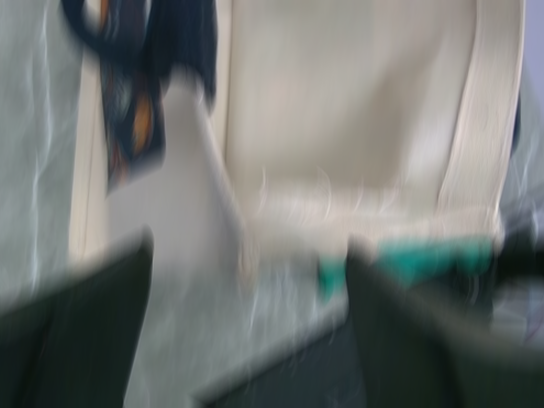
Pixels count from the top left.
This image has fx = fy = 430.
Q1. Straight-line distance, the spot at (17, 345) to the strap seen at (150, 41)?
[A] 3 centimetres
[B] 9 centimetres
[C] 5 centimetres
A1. B

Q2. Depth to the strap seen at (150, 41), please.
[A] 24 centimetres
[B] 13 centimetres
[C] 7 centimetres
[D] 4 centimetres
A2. B

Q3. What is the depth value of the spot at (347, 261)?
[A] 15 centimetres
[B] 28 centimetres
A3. A

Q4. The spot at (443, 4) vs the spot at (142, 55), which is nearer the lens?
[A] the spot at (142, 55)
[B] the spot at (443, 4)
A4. A

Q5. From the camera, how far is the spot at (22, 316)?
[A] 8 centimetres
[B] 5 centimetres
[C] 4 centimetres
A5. A

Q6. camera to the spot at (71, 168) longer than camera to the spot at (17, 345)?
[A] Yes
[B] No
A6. A

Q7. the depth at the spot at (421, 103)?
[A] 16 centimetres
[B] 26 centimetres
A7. B

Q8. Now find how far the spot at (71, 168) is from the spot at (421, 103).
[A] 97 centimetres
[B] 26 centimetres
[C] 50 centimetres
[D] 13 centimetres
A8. B

